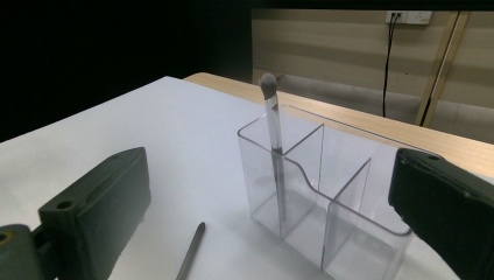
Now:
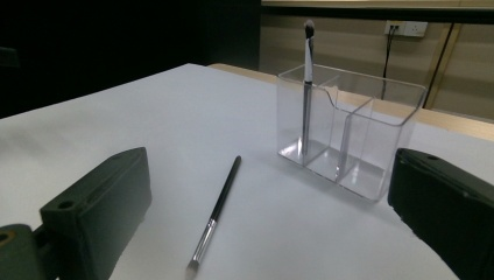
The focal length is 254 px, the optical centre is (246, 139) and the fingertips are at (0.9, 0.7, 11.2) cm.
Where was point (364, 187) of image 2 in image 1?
[360, 275]
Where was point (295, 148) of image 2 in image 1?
[271, 212]
